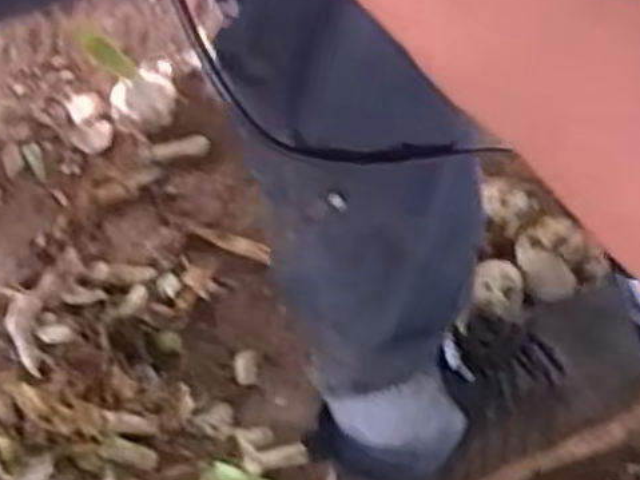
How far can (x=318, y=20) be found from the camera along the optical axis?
368 millimetres

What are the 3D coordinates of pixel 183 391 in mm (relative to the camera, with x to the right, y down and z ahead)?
(-98, 108, 636)

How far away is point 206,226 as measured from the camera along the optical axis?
672mm

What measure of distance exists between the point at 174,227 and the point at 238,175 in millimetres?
63

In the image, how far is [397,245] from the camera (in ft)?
1.498

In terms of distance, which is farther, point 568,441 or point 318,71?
point 568,441

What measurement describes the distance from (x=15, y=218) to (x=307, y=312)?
30.0 centimetres

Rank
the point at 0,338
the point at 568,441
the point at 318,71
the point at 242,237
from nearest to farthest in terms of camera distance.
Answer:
the point at 318,71
the point at 568,441
the point at 0,338
the point at 242,237

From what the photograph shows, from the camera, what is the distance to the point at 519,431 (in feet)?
1.812

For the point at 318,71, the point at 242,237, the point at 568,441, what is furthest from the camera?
the point at 242,237

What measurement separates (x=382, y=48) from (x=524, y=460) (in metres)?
0.308

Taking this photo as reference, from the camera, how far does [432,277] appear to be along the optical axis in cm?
47.5

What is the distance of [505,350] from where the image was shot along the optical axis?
1.775 ft

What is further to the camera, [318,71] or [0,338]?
[0,338]

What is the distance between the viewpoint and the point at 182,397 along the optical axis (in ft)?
2.075

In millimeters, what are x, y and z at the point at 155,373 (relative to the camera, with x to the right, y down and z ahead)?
(-118, 96, 636)

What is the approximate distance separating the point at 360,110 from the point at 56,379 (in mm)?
324

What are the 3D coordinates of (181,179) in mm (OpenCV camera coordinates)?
(-107, -46, 684)

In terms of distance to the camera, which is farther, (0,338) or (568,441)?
(0,338)

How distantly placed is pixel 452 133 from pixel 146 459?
340mm

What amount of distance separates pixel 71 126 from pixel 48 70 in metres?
0.053

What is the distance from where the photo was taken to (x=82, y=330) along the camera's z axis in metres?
0.625

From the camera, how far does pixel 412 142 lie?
1.345 feet
